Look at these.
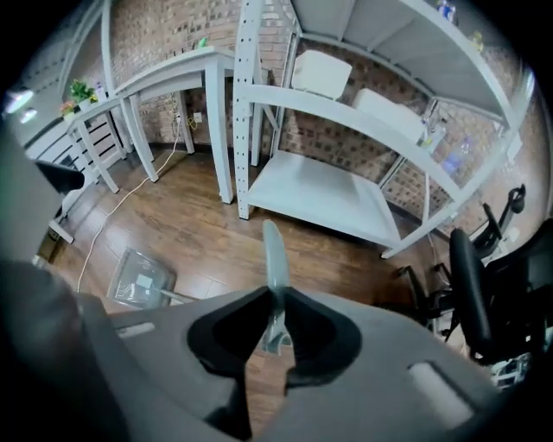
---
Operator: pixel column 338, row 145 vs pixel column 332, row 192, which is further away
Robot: That's pixel column 338, row 145.
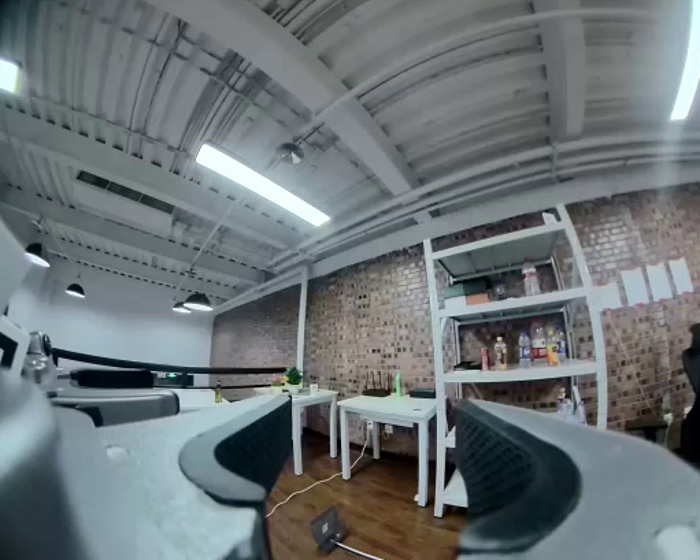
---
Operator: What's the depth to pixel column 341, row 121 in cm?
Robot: About 124.9 cm.
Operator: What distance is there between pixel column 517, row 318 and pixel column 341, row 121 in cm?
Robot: Straight line: 201.7 cm.
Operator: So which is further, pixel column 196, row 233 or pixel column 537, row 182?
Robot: pixel column 196, row 233
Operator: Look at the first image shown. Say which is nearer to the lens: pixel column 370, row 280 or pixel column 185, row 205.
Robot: It's pixel column 370, row 280.
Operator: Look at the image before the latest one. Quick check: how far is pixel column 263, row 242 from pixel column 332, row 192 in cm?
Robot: Around 48.2 cm, point to point.
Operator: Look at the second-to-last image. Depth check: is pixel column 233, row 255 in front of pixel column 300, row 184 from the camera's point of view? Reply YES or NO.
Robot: YES
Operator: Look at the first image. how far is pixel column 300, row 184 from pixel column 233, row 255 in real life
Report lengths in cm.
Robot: ~51.9 cm
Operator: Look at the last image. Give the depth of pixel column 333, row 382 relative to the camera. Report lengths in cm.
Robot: Pixel column 333, row 382 sits about 245.6 cm away.
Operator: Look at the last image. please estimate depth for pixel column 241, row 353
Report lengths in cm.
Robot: It's about 433.5 cm away.
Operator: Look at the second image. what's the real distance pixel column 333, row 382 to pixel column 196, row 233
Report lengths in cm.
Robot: roughly 283.7 cm
